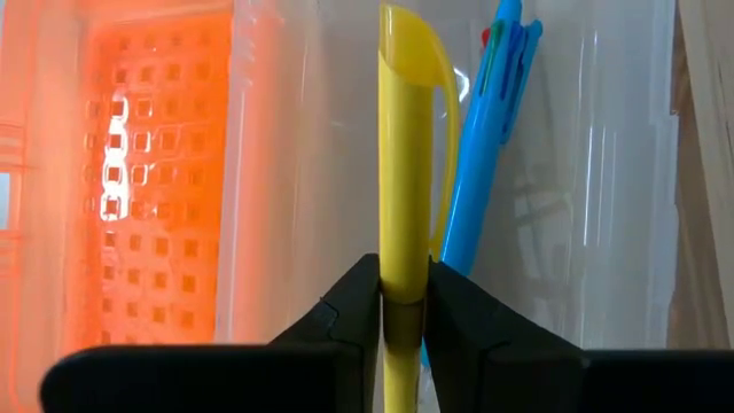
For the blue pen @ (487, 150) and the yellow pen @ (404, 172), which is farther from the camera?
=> the blue pen
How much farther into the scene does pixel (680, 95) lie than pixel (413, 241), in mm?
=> 49 millimeters
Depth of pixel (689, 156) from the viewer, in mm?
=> 126 millimeters
